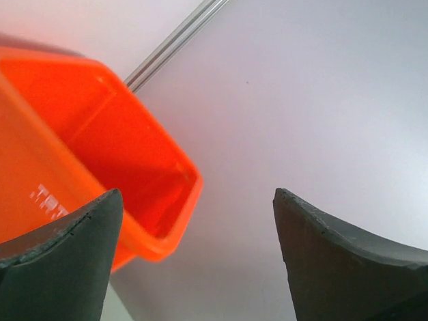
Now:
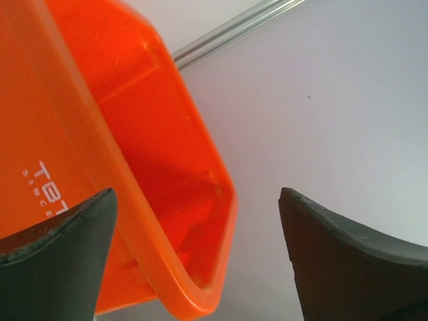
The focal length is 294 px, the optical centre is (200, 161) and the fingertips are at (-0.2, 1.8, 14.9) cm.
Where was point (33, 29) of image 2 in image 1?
[12, 110]
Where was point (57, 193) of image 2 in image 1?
[55, 202]
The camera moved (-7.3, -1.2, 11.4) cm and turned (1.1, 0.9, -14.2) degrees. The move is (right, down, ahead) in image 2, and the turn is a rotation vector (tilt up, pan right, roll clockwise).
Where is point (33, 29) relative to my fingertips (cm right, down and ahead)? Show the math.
In image 1: (12, 110)
Lens distortion: small
With the camera's turn undone = (12, 110) rotated by (-1.1, -0.9, 14.2) degrees = (24, 70)
Disparity in y = 70 - 29 = 41 px
Pixels from centre = 70 - 161 = -91 px
Depth = (focal length * move down - pixels from centre * move ahead) / disparity = (294 * (-1.2) - (-91) * 11.4) / 41 = (-352.8 - (-1037.4)) / 41 = 684.6 / 41 = 16.7 cm
Right of the camera: about -9.6 cm
Down from the camera: about -7.6 cm
From the fingertips = (right, down, depth) - fingertips = (-9.6, -7.6, 16.7) - (-0.2, 1.8, 14.9) = (-9.4, -9.4, 1.8) cm
Between the fingers? no
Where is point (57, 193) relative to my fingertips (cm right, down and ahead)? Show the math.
In image 1: (55, 202)
Lens distortion: small
With the camera's turn undone = (55, 202) rotated by (-1.1, -0.9, 14.2) degrees = (43, 170)
Disparity in y = 170 - 193 = -23 px
Pixels from centre = 170 - 161 = 9 px
Depth = (focal length * move down - pixels from centre * move ahead) / disparity = (294 * (-1.2) - 9 * 11.4) / (-23) = (-352.8 - 102.6) / (-23) = -455.4 / (-23) = 19.8 cm
Right of the camera = (x - centre x) * depth / focal length = (57 - 200) * 19.8 / 294 = -9.6 cm
Down from the camera = (y - centre y) * depth / focal length = (193 - 161) * 19.8 / 294 = 2.2 cm
From the fingertips = (right, down, depth) - fingertips = (-9.6, 2.2, 19.8) - (-0.2, 1.8, 14.9) = (-9.4, 0.4, 4.9) cm
Between the fingers? no
